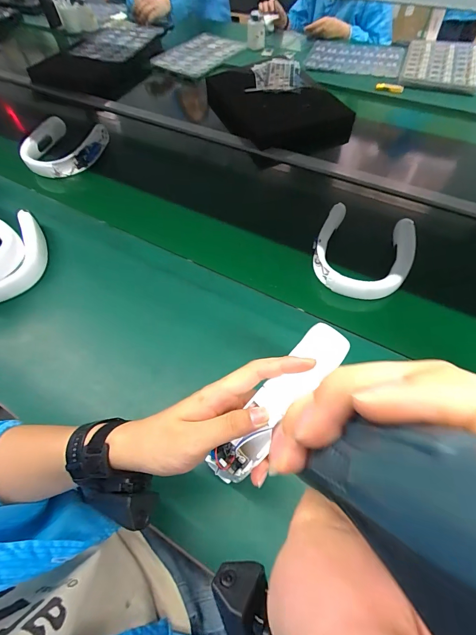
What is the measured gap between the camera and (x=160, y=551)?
0.47m

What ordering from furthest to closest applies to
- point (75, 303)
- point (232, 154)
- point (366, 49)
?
point (366, 49), point (232, 154), point (75, 303)

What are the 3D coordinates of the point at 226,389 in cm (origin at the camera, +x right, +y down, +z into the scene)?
(-1.1, 6.3, 26.9)

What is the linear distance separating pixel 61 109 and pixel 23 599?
4.724ft

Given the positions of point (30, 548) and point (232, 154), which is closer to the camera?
point (30, 548)

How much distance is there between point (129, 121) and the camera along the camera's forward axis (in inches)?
39.98

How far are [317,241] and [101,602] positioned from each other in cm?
61.8

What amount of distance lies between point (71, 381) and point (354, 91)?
1.21 m

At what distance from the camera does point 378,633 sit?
7.9 cm

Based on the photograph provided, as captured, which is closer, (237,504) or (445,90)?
(237,504)

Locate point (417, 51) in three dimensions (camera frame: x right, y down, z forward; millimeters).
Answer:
(673, -994, 1157)

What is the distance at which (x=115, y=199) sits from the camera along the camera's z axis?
79.9cm

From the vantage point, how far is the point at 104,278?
646mm

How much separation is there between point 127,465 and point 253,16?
155.1cm

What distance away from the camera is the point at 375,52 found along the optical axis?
3.805 feet

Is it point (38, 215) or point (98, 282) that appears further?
point (38, 215)

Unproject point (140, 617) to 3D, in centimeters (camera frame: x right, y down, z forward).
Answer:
(-11.4, 35.1, 36.0)

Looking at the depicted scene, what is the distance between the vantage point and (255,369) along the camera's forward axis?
0.889ft

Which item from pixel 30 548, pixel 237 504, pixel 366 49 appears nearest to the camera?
pixel 30 548

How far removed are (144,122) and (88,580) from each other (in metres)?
1.11

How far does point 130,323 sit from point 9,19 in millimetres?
1903

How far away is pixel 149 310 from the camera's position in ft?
2.04

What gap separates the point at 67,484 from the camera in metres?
0.35
